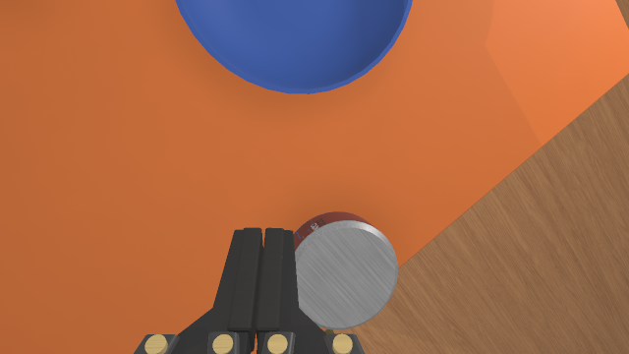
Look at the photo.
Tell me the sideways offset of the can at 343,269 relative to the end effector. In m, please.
0.039 meters right.
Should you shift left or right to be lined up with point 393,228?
Right, that's it.
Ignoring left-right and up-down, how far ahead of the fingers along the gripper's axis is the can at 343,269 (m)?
Roughly 0.079 meters.
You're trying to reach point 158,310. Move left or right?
Left!
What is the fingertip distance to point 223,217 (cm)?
About 16.9 centimeters straight-line.
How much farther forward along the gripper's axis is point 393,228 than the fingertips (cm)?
Approximately 12.5 centimeters.
